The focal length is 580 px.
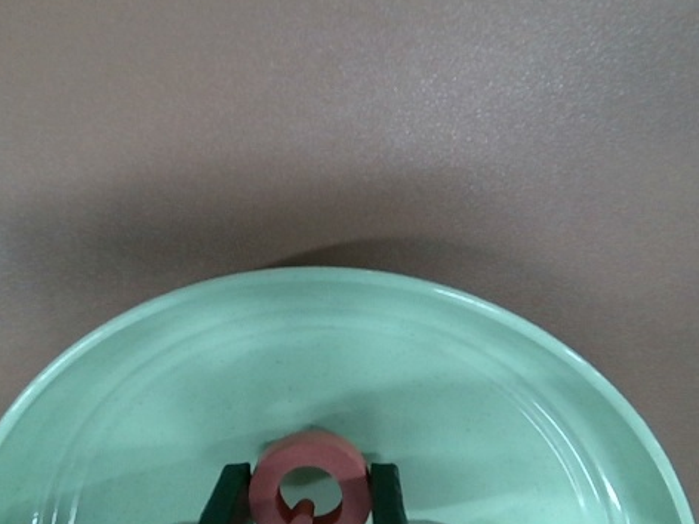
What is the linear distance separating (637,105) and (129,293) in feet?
0.478

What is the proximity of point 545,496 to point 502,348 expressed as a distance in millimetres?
50

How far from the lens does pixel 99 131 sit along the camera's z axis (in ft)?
0.507

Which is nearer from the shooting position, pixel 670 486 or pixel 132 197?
pixel 670 486

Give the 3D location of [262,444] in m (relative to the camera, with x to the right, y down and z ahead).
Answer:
(-0.025, 0.053, 0.162)

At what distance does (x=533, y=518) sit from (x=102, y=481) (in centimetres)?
12.6

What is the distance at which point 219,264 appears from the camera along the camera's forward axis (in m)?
0.159

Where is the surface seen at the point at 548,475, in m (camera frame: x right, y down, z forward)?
(0.056, 0.060, 0.159)

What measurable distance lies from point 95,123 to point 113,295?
4.7 cm

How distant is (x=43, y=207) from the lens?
15.8 centimetres

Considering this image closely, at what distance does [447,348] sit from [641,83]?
8.5 cm

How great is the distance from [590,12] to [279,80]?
0.265 feet

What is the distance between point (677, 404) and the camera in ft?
0.527

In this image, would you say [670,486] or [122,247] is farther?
[122,247]

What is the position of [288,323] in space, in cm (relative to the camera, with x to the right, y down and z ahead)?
(-1.6, 1.7, 15.4)

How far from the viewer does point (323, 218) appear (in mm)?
156

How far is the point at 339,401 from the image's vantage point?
0.159 m

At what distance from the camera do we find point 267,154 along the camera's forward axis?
0.506 feet

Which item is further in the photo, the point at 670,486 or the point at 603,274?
the point at 603,274

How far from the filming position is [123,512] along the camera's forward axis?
6.55 inches

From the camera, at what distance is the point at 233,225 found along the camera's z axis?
157 mm
